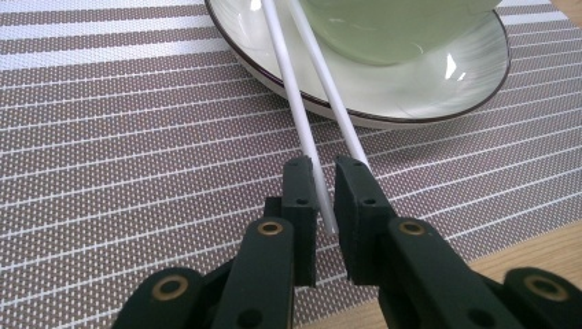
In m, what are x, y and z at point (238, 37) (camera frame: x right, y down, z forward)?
(-0.030, -0.070, 0.164)

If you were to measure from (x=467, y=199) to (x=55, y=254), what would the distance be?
0.611ft

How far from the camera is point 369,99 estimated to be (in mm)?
166

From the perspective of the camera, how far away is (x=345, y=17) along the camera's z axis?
5.55 inches

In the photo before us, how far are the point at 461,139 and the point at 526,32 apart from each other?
0.490 ft

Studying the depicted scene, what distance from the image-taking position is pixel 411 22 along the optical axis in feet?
0.43

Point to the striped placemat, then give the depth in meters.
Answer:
(117,137), 0.139 meters

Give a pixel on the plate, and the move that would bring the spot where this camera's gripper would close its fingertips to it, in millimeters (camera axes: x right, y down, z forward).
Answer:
(439,103), offset (73, -41, 51)

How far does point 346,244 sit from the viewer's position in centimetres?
8.7

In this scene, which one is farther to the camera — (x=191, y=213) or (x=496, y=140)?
(x=496, y=140)

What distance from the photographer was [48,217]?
4.65 inches

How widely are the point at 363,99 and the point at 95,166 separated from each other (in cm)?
13.6

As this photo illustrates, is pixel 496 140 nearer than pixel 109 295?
No

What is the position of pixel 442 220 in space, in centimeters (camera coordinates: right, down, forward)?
(7.4, 2.7, 14.5)

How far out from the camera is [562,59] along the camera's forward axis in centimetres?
23.1

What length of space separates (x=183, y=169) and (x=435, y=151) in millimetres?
134

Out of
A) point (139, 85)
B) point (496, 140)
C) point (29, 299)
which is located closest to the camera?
point (29, 299)

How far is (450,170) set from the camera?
0.528ft

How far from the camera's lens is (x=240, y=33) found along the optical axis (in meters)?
0.17
